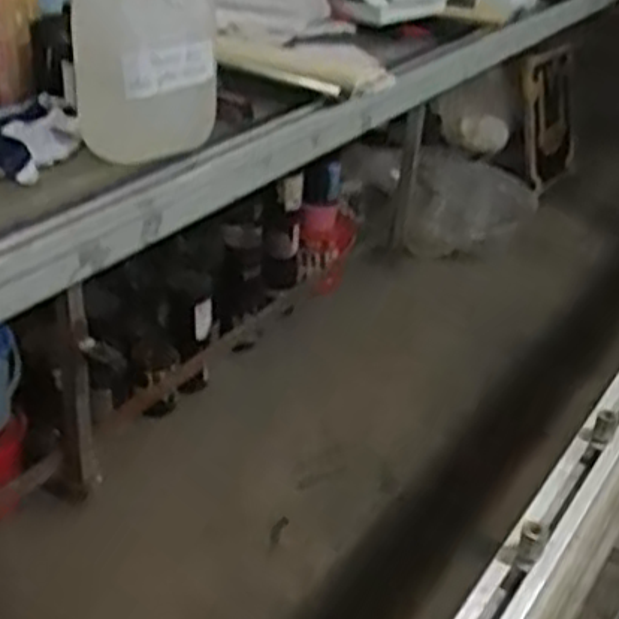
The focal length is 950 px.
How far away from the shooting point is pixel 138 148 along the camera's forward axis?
1.43m

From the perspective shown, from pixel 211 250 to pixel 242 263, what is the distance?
13.1 cm

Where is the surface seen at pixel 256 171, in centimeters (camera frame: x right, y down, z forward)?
(-8.5, -22.0, 152.8)

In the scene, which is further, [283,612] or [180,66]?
[283,612]

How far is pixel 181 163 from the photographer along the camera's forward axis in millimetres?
1464

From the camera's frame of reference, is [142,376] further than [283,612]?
Yes

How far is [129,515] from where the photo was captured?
193.7 centimetres

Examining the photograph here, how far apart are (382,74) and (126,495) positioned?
0.99 metres

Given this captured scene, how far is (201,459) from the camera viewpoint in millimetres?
2107

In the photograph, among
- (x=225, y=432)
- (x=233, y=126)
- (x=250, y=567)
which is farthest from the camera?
(x=225, y=432)

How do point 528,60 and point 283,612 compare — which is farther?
point 528,60

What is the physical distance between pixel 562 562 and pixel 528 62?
196.0 cm

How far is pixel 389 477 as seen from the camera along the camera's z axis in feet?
6.66

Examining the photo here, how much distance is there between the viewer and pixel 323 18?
1.91 m

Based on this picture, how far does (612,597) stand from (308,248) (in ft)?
3.76

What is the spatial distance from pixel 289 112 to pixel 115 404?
828 mm

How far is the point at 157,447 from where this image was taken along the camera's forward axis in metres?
2.09

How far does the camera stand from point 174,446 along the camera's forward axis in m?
2.10

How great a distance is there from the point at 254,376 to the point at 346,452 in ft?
1.36

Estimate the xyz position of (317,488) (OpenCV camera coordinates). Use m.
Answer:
(0.017, 0.380, 1.998)

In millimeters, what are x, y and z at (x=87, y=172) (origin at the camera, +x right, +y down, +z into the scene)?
(-339, -208, 1460)

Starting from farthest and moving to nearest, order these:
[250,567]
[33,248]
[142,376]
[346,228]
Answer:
[346,228] > [142,376] > [250,567] > [33,248]

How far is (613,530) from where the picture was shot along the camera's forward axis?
98.0 centimetres
